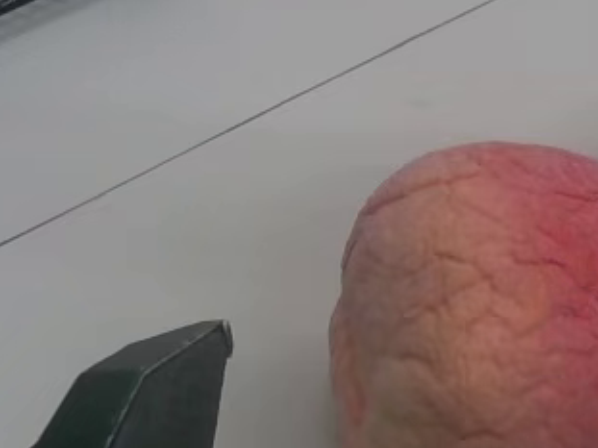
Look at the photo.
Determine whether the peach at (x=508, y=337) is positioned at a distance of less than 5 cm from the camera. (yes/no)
No.

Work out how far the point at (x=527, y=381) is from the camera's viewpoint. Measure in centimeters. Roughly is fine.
It's about 9 cm away.

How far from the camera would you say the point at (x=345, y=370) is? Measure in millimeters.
Maybe 107 mm.

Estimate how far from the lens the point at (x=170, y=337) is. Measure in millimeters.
92 mm from the camera.

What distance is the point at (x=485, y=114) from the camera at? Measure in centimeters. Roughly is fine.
Maybe 19 cm.

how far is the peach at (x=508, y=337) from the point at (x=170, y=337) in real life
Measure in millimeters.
Approximately 40 mm.

